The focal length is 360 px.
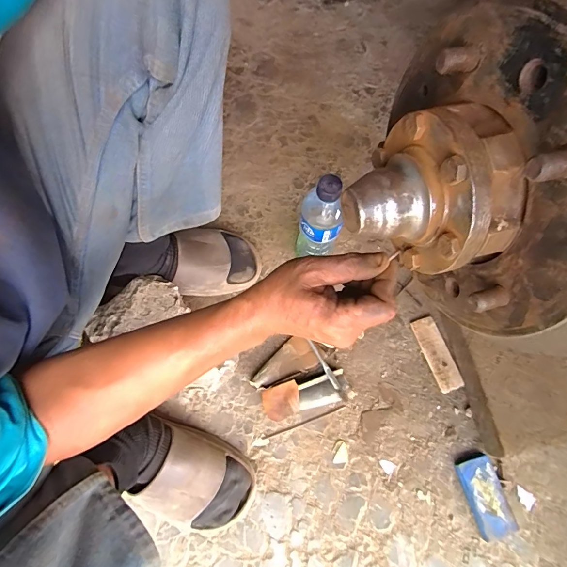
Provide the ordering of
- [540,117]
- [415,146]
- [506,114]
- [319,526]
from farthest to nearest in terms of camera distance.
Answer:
[319,526]
[415,146]
[506,114]
[540,117]

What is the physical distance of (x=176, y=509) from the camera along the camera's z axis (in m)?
0.495

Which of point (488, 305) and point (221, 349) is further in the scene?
point (221, 349)

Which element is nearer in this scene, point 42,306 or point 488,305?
point 488,305

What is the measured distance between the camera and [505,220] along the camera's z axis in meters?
0.228

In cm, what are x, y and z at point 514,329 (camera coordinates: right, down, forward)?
(15.8, 3.1, 24.8)

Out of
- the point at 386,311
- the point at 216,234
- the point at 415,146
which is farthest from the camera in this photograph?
the point at 216,234

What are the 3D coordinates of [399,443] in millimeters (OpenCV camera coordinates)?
(188, 259, 588)

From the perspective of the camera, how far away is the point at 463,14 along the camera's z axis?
229 millimetres

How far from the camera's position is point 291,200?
2.388ft

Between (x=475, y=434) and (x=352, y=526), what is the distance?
0.806 feet

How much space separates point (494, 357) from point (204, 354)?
480 millimetres

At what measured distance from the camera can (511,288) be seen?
24.3 cm

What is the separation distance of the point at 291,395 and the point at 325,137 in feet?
1.784

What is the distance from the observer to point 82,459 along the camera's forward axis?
0.415m

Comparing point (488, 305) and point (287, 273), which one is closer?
point (488, 305)

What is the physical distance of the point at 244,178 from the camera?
743mm

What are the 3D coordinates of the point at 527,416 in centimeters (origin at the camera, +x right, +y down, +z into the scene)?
(36.5, 19.9, 54.4)

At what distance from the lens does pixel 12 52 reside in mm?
291

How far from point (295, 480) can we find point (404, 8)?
109.6 cm

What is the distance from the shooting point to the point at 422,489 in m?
0.561

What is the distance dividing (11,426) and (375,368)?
1.684 ft

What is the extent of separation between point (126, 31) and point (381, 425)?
23.67 inches
